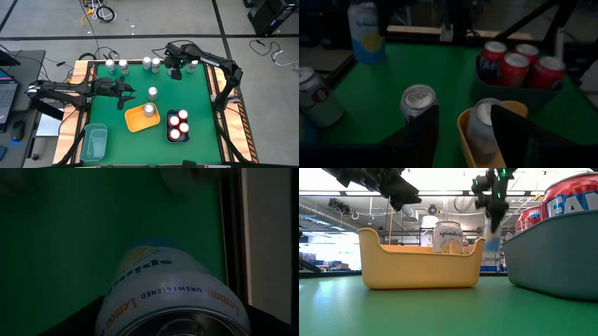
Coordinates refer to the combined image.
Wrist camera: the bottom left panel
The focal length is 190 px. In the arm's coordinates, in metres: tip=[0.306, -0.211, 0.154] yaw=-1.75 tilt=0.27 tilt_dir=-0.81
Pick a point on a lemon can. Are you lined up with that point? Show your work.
Lemon can: pixel (173, 315)
Where the gripper would land: (160, 303)
Error right in the picture ~ -0.006 m (measured parallel to the ground, though from here the point appears right of the landing spot)
Error up in the picture ~ 0.009 m (measured parallel to the ground, though from here the point appears below the landing spot)
Picture right, in the arm's axes = (cos(yaw), sin(yaw)) = (cos(-1.75), sin(-1.75)) = (-0.178, -0.984)
Picture up, in the arm's axes = (-sin(yaw), cos(yaw)) = (0.984, -0.178)
Move = error right * picture right + error up * picture up = -0.006 * (-0.178, -0.984) + 0.009 * (0.984, -0.178) = (0.010, 0.004) m
New position = tip + move = (0.306, -0.211) + (0.010, 0.004) = (0.316, -0.207) m
Length of the move = sqrt(0.010**2 + 0.004**2) = 0.011 m
Lined up (within 0.02 m)? 0.011 < 0.02, so yes
